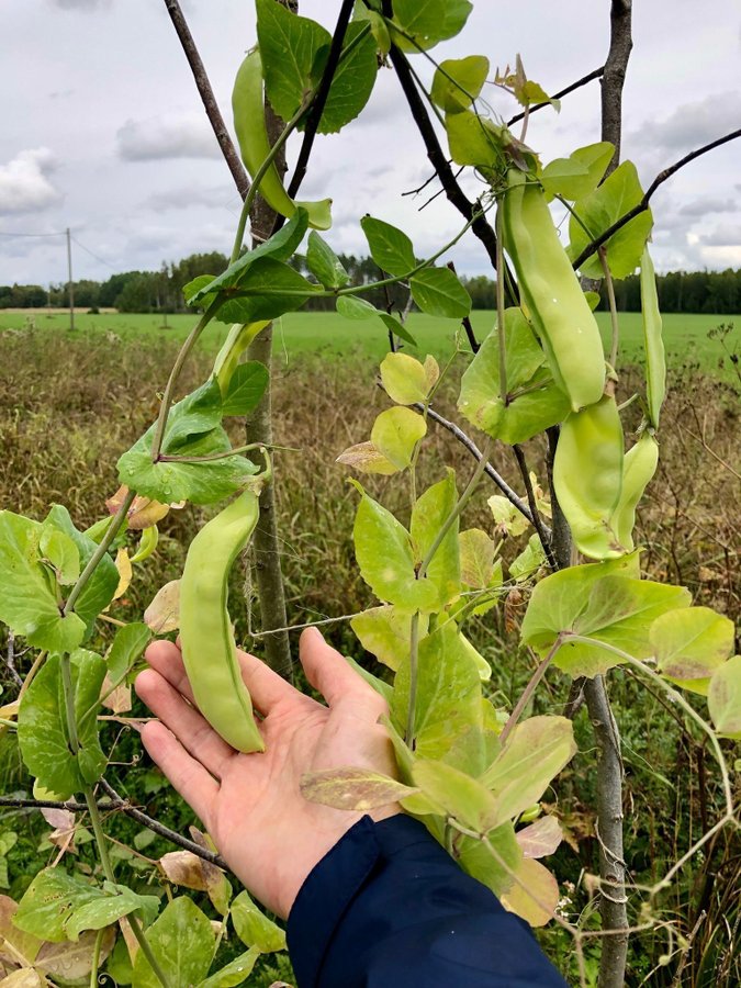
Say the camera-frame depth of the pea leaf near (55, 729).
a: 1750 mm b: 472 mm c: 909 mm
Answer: b
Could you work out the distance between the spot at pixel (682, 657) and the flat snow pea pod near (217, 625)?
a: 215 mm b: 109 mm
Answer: a
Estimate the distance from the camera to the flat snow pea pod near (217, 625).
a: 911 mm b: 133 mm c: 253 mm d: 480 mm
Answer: d
